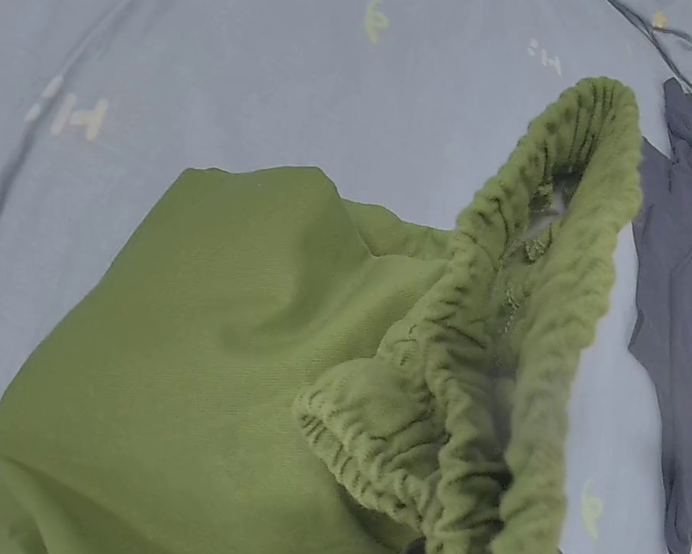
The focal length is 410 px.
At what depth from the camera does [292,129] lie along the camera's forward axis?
0.885 ft

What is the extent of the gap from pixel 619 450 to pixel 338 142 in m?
0.36

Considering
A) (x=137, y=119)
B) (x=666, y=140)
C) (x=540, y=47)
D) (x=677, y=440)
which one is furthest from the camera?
(x=666, y=140)

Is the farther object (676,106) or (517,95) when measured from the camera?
(676,106)

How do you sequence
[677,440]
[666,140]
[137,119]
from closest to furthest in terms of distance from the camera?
[137,119] → [677,440] → [666,140]

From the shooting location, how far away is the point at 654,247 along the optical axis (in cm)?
36.2

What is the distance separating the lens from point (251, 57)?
0.27m

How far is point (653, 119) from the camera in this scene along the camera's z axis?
17.55 inches

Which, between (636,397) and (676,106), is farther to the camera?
(676,106)

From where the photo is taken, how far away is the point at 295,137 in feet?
0.88

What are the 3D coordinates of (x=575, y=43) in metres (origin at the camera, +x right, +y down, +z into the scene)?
(0.260, -0.303, 0.415)

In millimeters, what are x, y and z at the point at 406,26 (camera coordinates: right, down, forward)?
(39, -217, 326)

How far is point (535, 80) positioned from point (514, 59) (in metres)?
0.03

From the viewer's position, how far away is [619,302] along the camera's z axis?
0.33 metres

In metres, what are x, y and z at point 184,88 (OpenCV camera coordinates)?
(-0.107, -0.118, 0.253)

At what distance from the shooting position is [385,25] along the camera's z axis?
318 millimetres

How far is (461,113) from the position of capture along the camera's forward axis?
12.66 inches

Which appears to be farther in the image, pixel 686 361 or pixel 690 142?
pixel 690 142

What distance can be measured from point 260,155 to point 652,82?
0.59 m

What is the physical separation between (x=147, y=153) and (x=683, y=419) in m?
0.52

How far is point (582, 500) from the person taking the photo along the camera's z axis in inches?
10.49

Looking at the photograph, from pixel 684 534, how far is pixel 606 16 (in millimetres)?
712

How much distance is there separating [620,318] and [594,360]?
65 millimetres
